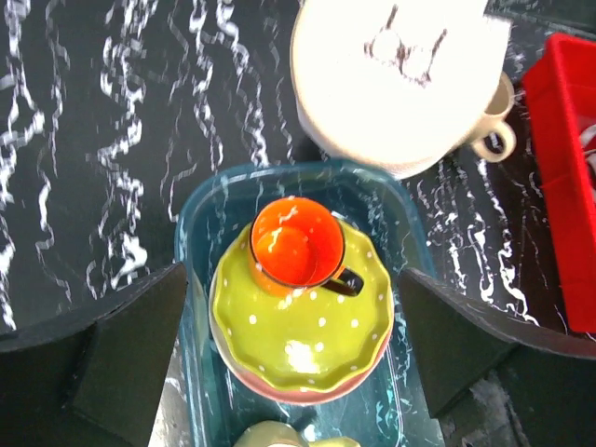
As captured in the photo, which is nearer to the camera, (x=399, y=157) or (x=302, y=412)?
(x=399, y=157)

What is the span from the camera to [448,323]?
100 mm

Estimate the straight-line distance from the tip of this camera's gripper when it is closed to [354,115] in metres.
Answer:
0.183

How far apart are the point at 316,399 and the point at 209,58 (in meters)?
0.443

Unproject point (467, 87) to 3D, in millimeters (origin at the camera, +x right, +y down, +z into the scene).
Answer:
(124, -103, 265)

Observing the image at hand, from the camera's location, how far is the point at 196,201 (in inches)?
13.54

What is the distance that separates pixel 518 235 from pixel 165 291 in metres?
0.524

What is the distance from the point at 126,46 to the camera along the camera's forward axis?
468 millimetres

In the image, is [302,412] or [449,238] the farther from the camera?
[449,238]

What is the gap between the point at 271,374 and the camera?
1.194ft

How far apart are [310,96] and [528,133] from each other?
446 millimetres

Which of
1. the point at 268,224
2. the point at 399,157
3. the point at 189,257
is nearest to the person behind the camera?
the point at 399,157

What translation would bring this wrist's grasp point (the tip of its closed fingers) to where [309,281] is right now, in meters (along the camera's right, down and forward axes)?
(0.013, 0.039, 0.237)

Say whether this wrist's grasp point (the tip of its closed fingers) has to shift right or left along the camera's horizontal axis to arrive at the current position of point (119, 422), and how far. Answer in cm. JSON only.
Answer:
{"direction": "left", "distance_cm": 4.4}

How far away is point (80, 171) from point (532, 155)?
626mm

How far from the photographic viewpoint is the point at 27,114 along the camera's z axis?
420mm

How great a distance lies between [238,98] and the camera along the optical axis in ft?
1.574

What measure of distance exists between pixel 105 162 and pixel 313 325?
304 millimetres

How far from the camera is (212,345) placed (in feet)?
1.227

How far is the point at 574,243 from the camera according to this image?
47.2 cm

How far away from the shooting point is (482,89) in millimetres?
264

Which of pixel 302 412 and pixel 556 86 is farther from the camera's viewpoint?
pixel 556 86

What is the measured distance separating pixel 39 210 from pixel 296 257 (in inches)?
11.27

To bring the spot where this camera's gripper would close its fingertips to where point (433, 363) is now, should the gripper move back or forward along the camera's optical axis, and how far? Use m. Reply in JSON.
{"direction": "back", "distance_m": 0.043}

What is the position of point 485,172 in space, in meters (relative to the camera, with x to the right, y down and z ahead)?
(0.272, -0.079, 0.526)

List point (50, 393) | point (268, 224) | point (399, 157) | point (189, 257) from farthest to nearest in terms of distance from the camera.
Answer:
1. point (268, 224)
2. point (189, 257)
3. point (399, 157)
4. point (50, 393)

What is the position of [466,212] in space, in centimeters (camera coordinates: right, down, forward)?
(23.1, -2.0, 50.1)
